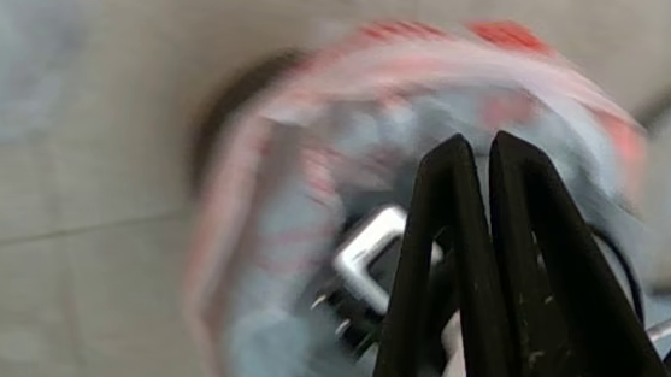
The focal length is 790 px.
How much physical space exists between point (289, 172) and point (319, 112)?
0.105 feet

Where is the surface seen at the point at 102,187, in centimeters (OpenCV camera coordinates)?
(-18.3, -0.1, 64.0)

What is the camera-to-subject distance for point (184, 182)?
65.9 centimetres

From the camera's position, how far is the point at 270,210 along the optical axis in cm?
37.8

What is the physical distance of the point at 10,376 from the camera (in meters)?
0.663

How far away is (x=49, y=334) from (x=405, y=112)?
1.367 ft

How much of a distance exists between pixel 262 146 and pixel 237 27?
0.281 metres

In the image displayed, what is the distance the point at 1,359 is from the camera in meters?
0.655

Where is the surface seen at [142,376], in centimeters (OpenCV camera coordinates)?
(-16.7, 16.5, 69.9)

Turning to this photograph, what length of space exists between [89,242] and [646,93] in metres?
0.553

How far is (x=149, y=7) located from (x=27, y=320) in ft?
0.887

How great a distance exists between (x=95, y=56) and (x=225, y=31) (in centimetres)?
10.0

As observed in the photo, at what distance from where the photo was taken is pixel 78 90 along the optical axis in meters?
0.611

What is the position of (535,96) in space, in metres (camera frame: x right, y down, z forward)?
(0.106, -0.049, 0.404)

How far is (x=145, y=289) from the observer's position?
0.676m

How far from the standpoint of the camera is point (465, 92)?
39.0 cm

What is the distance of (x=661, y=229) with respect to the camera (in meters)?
0.854

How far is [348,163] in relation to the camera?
38.5cm
